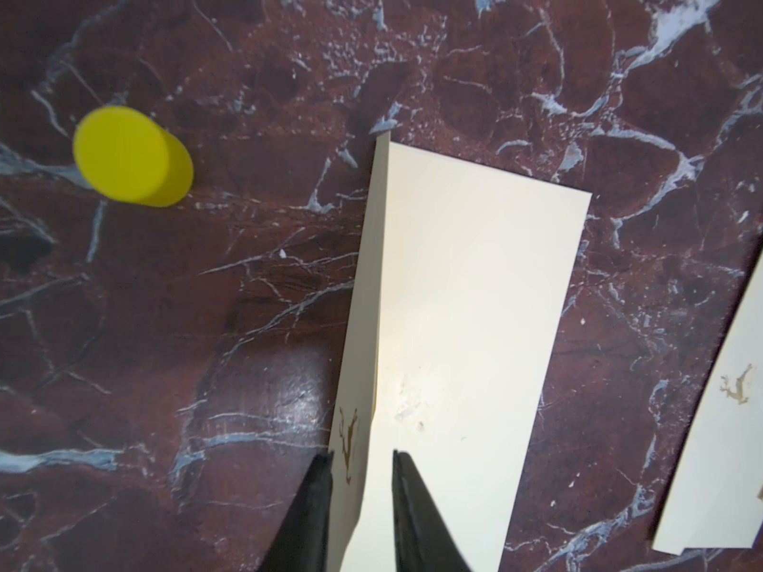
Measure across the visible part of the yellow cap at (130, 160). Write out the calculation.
True size ≈ 2.5 cm
Edge pixels: (105, 196), (157, 124)
Size in the image = √((157 − 105)² + (196 − 124)²) = 89 px
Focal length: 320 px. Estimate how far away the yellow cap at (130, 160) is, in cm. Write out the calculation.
Depth = focal length × true size ÷ size in the image = 320 × 2.5 ÷ 89 = 9.0 cm
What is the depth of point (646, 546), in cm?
21.2
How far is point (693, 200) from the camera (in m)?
0.174
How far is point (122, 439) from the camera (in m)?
0.129
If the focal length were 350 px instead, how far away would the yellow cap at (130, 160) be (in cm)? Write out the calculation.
Depth = focal length × true size ÷ size in the image = 350 × 2.5 ÷ 89 = 9.8 cm
